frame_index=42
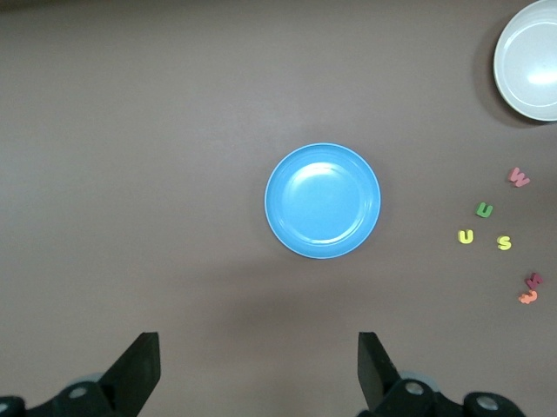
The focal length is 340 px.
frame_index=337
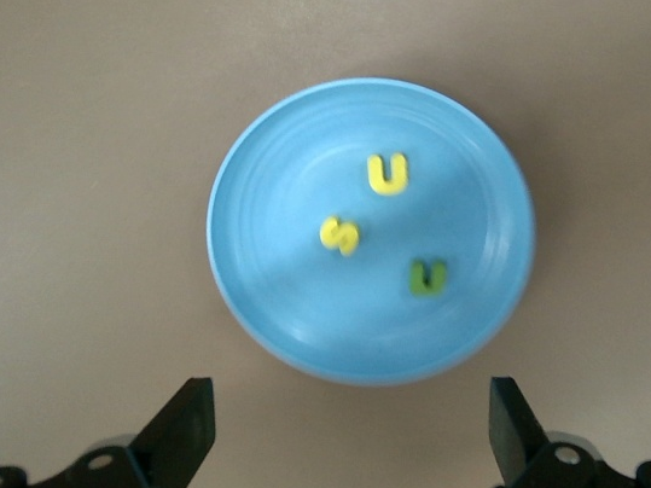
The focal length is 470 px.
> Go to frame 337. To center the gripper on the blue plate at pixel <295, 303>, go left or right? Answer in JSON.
{"value": "left"}
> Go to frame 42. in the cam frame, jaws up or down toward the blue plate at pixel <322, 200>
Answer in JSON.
{"value": "up"}
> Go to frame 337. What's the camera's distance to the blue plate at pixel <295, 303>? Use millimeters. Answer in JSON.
{"value_mm": 315}
